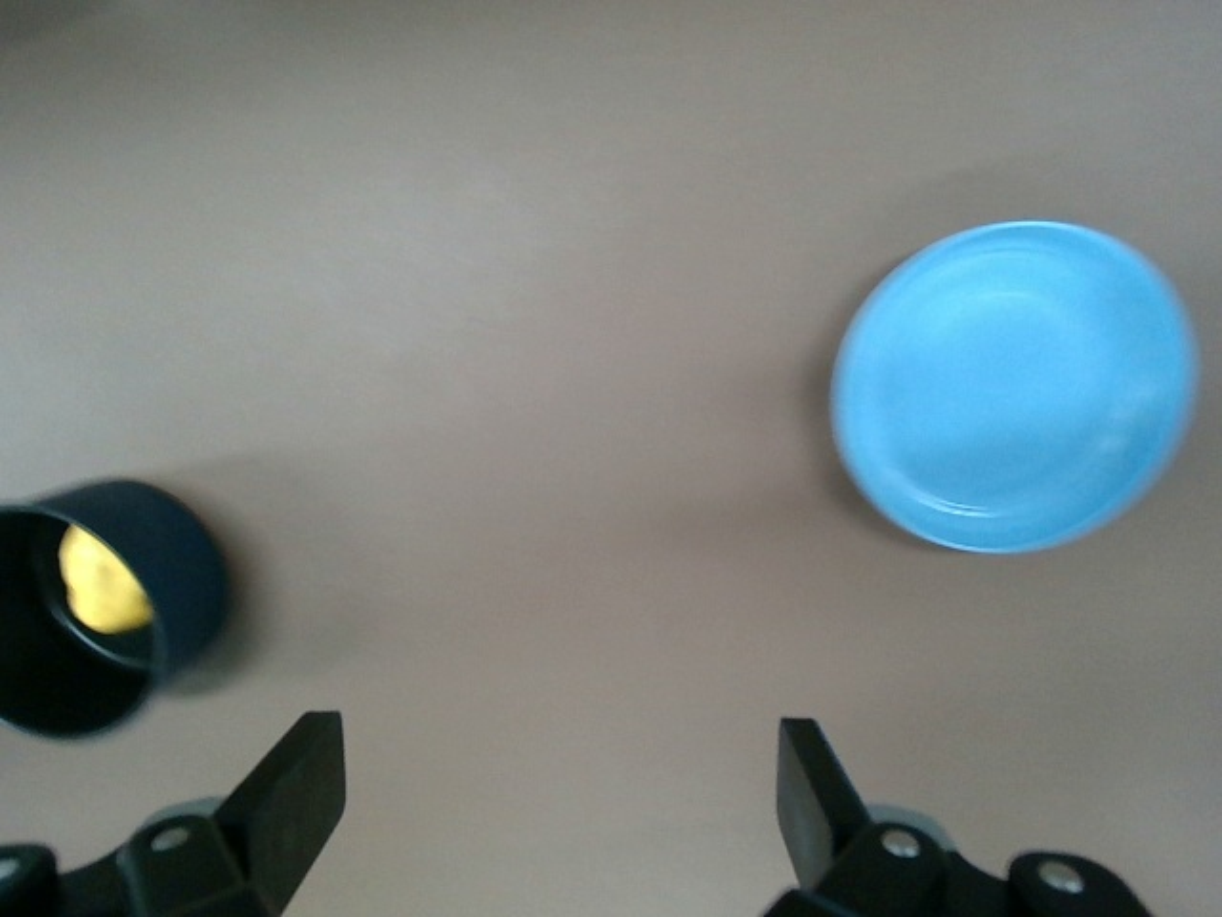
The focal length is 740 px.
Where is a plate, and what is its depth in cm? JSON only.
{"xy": [1016, 373], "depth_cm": 45.0}
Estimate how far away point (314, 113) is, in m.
0.47
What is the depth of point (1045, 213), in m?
0.43
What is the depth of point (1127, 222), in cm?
43.1
